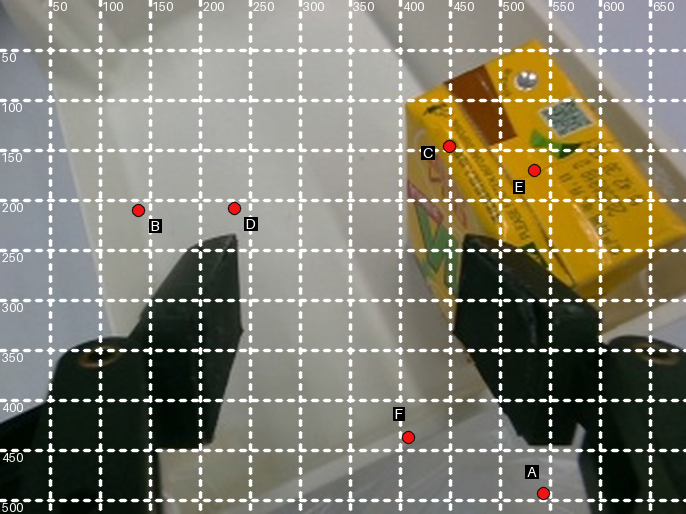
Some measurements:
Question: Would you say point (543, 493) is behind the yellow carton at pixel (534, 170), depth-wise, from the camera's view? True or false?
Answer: true

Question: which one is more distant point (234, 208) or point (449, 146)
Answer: point (234, 208)

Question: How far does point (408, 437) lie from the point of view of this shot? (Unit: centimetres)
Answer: 12.3

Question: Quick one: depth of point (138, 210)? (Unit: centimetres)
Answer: 25.1

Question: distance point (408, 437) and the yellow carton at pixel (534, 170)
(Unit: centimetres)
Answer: 7.5

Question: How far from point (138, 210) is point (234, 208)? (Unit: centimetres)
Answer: 5.6

